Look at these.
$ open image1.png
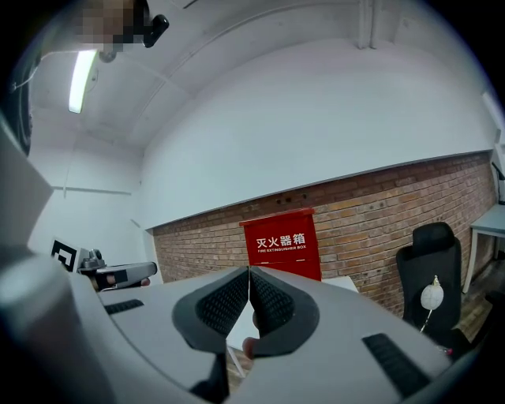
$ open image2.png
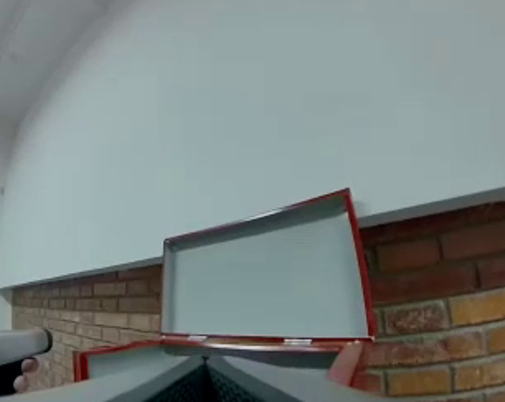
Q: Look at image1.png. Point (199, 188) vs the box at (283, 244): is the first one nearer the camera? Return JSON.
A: {"estimate": false}
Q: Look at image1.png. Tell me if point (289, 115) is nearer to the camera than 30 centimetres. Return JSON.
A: {"estimate": false}
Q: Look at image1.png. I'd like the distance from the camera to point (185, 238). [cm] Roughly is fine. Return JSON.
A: {"estimate_cm": 125}
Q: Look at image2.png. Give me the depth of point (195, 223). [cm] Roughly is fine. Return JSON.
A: {"estimate_cm": 51}
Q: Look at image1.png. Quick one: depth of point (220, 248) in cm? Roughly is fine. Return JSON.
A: {"estimate_cm": 104}
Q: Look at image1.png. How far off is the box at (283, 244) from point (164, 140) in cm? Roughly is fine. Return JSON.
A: {"estimate_cm": 207}
